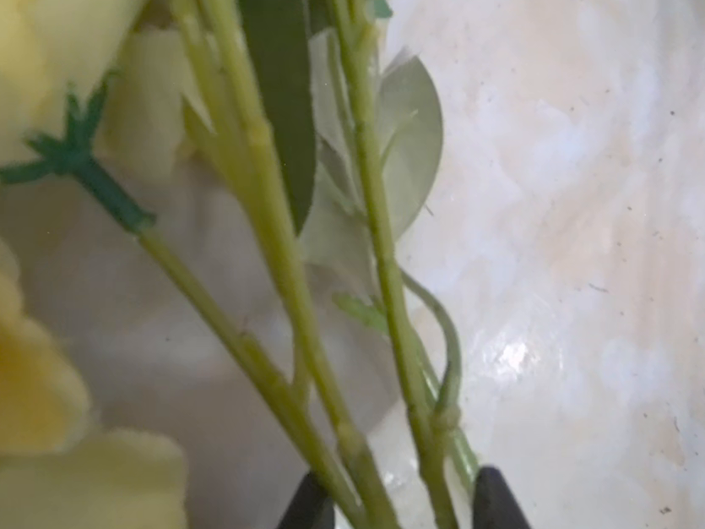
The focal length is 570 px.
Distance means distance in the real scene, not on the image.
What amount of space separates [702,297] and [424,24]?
0.107m

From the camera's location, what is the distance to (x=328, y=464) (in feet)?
0.318

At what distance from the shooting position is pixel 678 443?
15.2cm

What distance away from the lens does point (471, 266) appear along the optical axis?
12.3 cm

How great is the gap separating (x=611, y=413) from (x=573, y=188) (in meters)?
0.054

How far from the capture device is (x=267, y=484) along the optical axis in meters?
0.109

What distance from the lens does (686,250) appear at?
0.488 feet

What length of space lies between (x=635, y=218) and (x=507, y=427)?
6.0 centimetres

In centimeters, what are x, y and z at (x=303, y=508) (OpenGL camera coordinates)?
(-0.7, -3.2, -8.9)

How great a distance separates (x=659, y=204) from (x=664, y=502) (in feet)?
0.240

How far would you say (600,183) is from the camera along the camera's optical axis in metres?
0.135

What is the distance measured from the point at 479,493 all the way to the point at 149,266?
0.062 meters

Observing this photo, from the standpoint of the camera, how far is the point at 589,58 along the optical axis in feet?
0.429

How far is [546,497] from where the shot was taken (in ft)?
0.446

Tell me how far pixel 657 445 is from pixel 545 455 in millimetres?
38

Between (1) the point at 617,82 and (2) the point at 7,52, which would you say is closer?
(2) the point at 7,52

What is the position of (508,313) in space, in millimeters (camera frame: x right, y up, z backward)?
(35, -10, -127)

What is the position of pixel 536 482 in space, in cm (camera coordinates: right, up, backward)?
(4.3, -4.6, -13.4)

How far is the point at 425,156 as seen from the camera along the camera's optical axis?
111 mm
